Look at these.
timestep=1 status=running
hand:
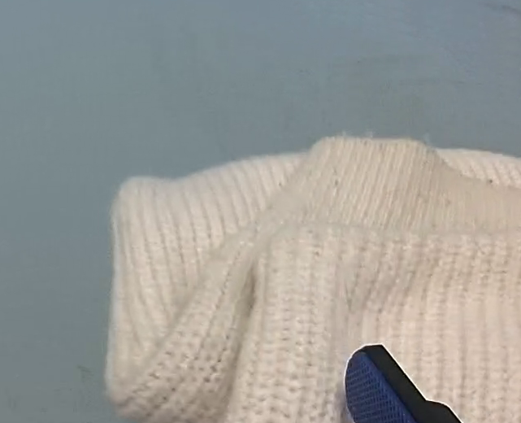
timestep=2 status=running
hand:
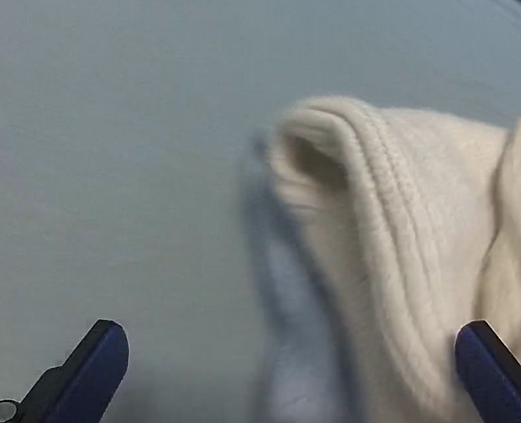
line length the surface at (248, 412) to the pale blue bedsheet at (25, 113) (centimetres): 21.9
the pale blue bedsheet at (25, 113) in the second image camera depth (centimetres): 22.1
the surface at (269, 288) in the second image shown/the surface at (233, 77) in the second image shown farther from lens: surface at (233, 77) in the second image shown
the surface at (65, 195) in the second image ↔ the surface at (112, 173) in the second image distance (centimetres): 3.1
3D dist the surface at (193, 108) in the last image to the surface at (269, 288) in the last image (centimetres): 12.8
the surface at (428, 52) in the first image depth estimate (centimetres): 51.4
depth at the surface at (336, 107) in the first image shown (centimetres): 41.1
